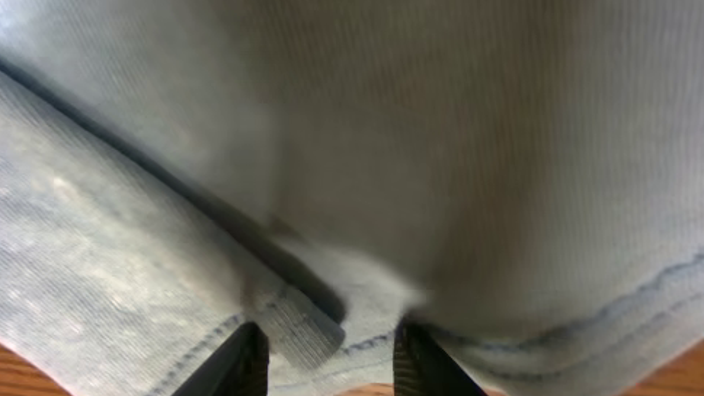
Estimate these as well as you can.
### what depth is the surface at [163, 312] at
9.8 centimeters.

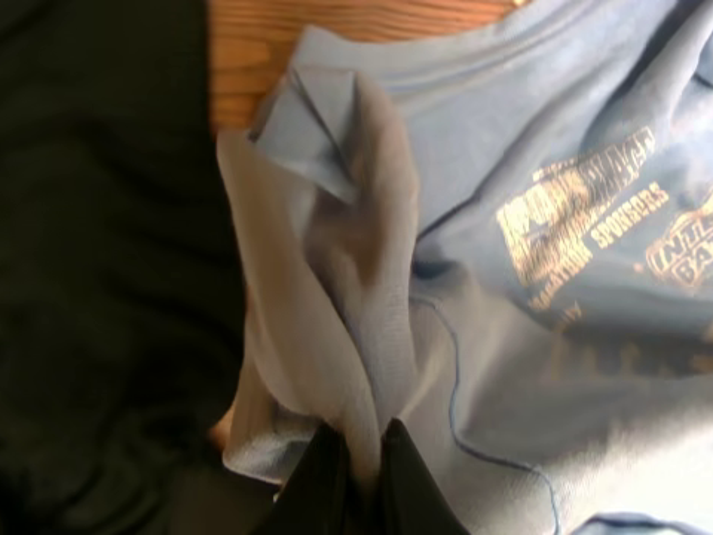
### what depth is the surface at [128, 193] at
25.4 centimeters.

